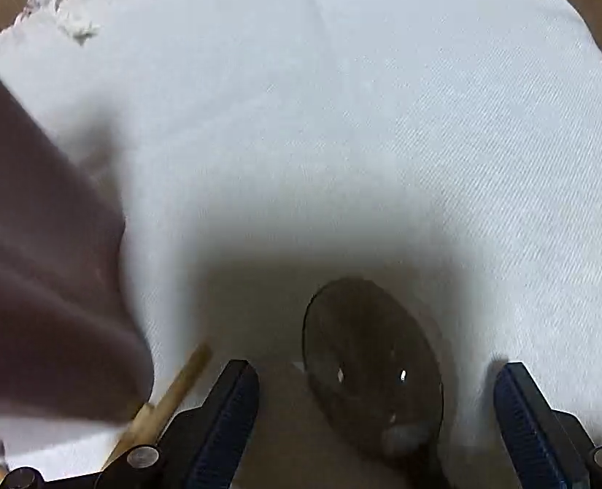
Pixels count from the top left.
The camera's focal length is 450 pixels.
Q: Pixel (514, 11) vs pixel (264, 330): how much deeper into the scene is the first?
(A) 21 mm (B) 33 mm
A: B
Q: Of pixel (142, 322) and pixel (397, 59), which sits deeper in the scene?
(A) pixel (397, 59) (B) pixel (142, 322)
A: A
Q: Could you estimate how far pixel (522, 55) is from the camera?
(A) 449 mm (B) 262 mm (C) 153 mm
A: C
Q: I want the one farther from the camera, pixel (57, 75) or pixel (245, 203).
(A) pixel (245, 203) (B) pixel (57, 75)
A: B
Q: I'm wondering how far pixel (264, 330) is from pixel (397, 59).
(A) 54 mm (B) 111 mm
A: B
